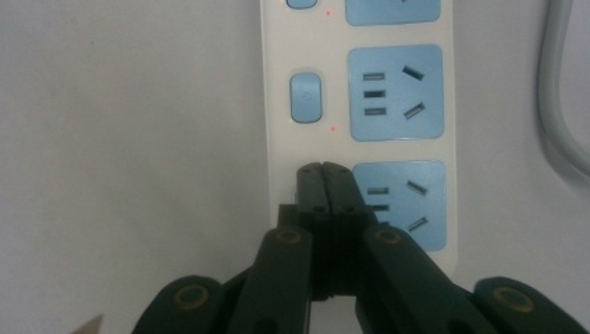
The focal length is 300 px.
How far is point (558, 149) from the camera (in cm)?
13.3
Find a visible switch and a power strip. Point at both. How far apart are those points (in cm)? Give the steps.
Visible switch: at (306, 81), depth: about 11.2 cm
Power strip: at (359, 66), depth: about 11.1 cm
Offset in the image plane: about 2.0 cm
Depth offset = 11.2 - 11.1 = 0.1 cm
Total distance = sqrt(offset in the image plane^2 + depth offset^2) = sqrt(2.0^2 + 0.1^2) = 2.0 cm
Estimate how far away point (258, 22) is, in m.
0.140
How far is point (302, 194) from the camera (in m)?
0.083
